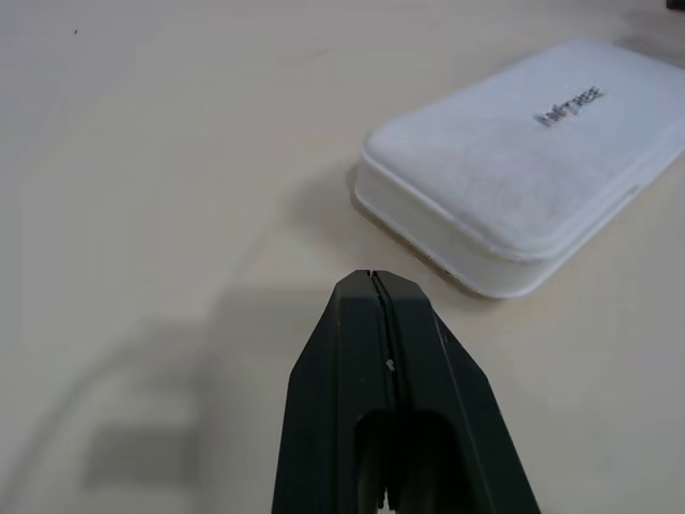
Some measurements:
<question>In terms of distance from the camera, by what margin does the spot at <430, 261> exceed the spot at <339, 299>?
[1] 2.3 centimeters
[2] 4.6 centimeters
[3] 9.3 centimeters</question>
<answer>3</answer>
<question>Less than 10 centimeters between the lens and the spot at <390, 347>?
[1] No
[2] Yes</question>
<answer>2</answer>
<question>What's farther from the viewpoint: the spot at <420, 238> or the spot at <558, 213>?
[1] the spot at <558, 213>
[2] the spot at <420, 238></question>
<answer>2</answer>
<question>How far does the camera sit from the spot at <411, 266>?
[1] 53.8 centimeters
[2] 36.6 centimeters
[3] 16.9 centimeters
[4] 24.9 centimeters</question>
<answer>3</answer>
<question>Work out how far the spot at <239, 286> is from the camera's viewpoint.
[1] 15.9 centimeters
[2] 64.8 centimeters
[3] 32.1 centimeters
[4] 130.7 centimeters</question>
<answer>1</answer>
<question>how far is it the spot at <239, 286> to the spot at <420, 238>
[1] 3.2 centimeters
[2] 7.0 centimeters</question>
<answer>2</answer>
